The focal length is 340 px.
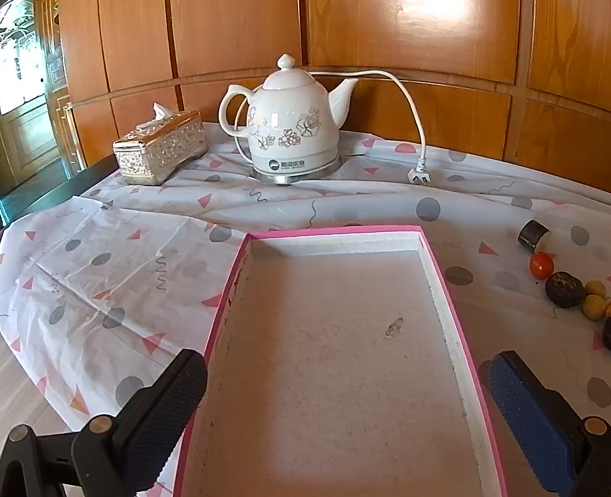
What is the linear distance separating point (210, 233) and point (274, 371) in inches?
9.07

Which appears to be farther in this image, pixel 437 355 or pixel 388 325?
pixel 388 325

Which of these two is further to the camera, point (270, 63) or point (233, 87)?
point (270, 63)

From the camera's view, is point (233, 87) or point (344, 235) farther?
point (233, 87)

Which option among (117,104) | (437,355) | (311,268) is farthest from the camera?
(117,104)

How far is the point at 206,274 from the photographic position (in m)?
0.365

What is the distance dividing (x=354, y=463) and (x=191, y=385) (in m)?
0.143

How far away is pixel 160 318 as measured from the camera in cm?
31.2

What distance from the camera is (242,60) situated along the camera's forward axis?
63.8 cm

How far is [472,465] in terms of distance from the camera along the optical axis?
16.5cm

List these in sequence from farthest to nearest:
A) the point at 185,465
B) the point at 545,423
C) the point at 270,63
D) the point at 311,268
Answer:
the point at 270,63 → the point at 311,268 → the point at 185,465 → the point at 545,423

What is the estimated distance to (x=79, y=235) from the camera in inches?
19.10

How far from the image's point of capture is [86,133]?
1.135 meters

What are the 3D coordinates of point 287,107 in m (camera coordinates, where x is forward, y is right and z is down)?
(0.472, -0.030, -0.208)

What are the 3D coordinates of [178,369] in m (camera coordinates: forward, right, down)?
(0.094, -0.040, 0.036)

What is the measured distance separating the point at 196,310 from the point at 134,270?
0.132m

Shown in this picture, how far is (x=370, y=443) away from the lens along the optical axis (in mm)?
194

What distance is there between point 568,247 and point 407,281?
0.791ft

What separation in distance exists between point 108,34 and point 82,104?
14.90 inches

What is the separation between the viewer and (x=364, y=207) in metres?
0.420

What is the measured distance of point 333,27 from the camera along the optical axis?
0.510 m

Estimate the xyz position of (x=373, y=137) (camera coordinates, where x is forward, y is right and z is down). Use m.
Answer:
(0.578, 0.119, -0.201)

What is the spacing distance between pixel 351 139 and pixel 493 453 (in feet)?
1.785
